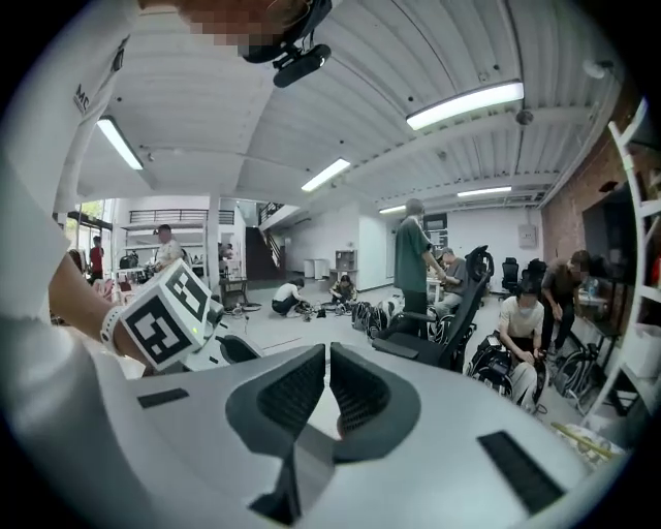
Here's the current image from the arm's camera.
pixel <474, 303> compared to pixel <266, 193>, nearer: Pixel <474, 303>
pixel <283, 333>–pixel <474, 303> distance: 2.1 m
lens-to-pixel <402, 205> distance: 3.6 m
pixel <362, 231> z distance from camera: 4.1 m
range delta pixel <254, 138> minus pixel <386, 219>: -2.9 m
